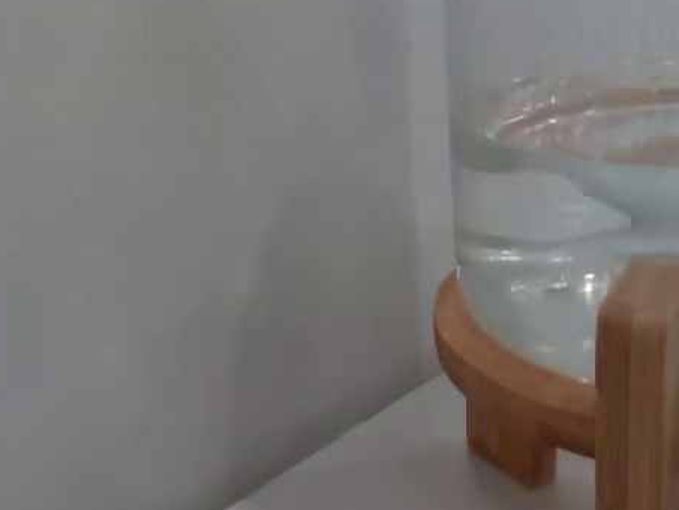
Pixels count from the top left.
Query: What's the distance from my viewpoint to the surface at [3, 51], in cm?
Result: Around 27.1 cm
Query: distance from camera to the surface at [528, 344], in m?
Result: Around 0.239 m
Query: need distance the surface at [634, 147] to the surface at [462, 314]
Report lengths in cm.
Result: Around 8.1 cm
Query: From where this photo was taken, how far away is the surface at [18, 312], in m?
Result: Around 0.292 m
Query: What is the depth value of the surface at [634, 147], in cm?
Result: Around 20.9 cm
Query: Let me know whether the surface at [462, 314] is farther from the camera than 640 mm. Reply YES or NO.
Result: NO
